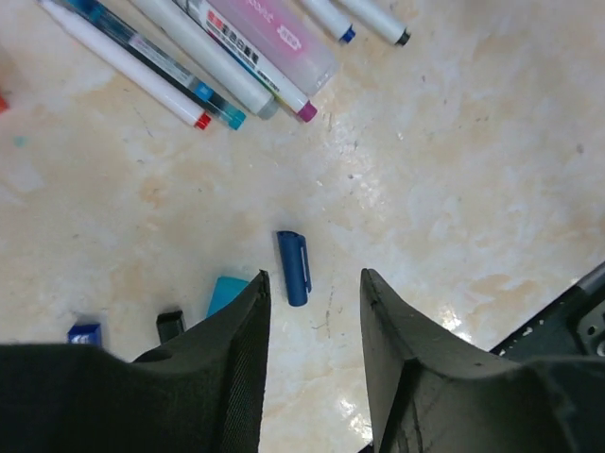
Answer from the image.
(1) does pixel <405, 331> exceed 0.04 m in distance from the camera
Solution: yes
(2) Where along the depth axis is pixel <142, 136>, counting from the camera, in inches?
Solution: 7.9 in
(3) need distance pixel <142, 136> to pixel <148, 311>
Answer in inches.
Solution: 3.6 in
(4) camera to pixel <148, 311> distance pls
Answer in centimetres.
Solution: 21.7 cm
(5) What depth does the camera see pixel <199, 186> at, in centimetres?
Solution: 21.0 cm
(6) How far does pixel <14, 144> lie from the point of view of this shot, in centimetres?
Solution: 18.9 cm
